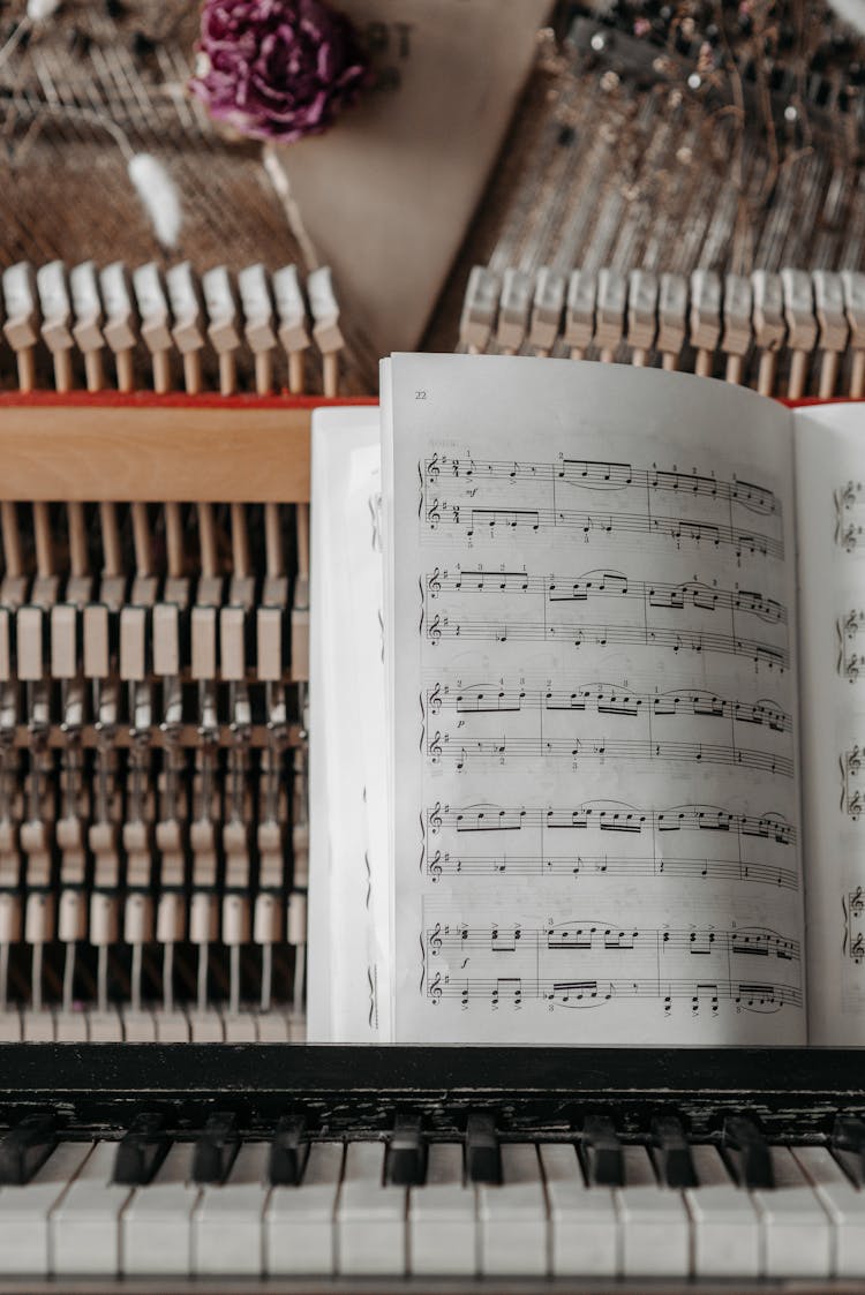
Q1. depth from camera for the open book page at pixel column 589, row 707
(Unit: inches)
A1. 33.7 in.

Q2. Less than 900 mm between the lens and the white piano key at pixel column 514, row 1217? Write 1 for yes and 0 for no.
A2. 1

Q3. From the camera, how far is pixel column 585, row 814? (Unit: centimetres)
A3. 84.7 cm.

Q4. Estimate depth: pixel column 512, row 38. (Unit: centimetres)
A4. 113.0 cm.

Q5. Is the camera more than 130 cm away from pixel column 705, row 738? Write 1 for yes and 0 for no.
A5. 0

